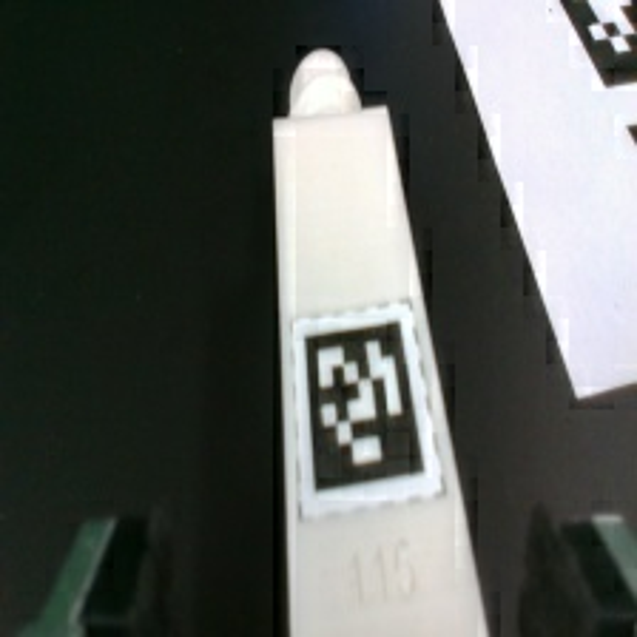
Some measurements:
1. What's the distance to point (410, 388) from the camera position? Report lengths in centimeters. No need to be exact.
Approximately 9 centimeters.
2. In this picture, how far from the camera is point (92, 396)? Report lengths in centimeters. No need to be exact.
Somewhere near 12 centimeters.
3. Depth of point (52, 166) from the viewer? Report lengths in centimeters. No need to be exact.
About 16 centimeters from the camera.
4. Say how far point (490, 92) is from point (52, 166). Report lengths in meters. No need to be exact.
Approximately 0.16 meters.
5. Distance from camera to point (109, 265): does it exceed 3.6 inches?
Yes
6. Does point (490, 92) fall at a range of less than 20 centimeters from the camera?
Yes
